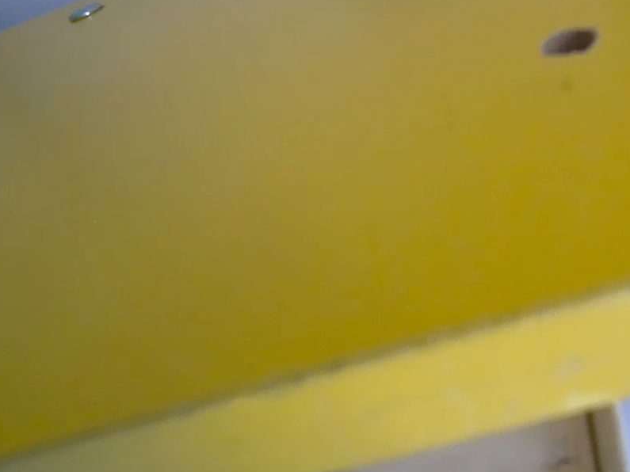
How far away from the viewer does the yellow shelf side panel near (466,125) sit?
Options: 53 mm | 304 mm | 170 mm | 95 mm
53 mm
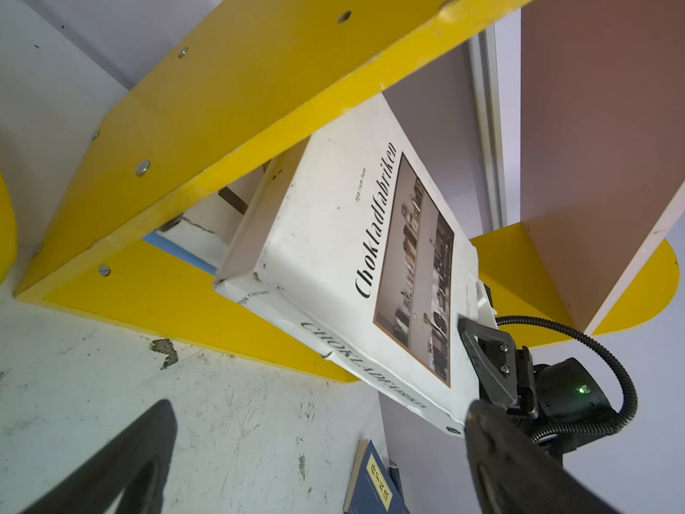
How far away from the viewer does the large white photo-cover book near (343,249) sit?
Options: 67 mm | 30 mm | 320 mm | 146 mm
146 mm
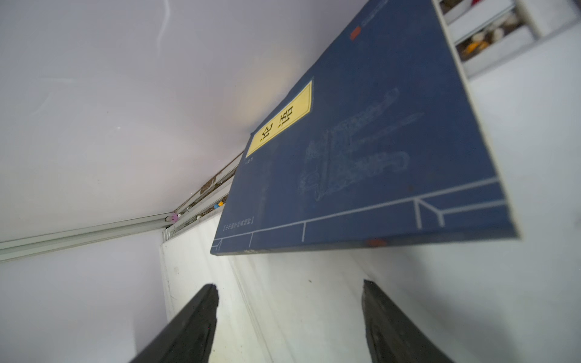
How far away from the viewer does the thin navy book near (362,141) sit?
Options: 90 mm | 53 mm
90 mm
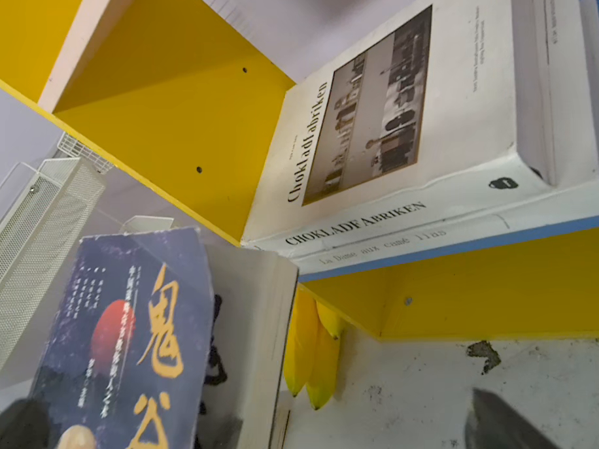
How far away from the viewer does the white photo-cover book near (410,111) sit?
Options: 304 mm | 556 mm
304 mm
